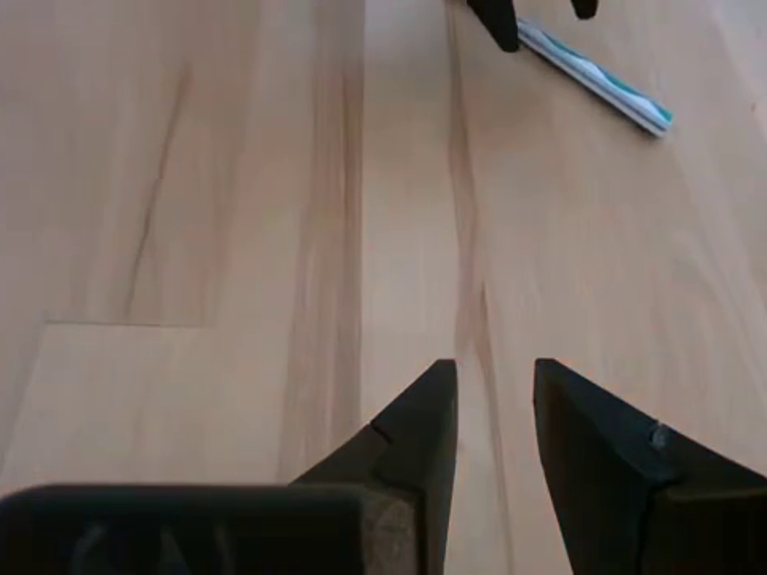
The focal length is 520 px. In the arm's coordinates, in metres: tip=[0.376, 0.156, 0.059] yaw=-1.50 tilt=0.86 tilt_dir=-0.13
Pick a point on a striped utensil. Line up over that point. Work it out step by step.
Striped utensil: at (598, 80)
Going straight down, the gripper lands at: (429, 440)
Gap right in the image ≈ 0.085 m
Gap up in the image ≈ 0.185 m
Image right, in the arm's axes = (cos(yaw), sin(yaw)) = (cos(-1.50), sin(-1.50)) = (0.071, -0.997)
Image up, in the arm's axes = (-sin(yaw), cos(yaw)) = (0.997, 0.071)
Move = gap right × image right + gap up × image up = 0.085 × (0.071, -0.997) + 0.185 × (0.997, 0.071) = (0.190, -0.072) m
New position = tip + move = (0.376, 0.156) + (0.190, -0.072) = (0.566, 0.084) m
Length of the move = √(0.190² + (-0.072)²) = 0.203 m
Lined up before moving (within 0.02 m)? 0.203 ≥ 0.02, so no
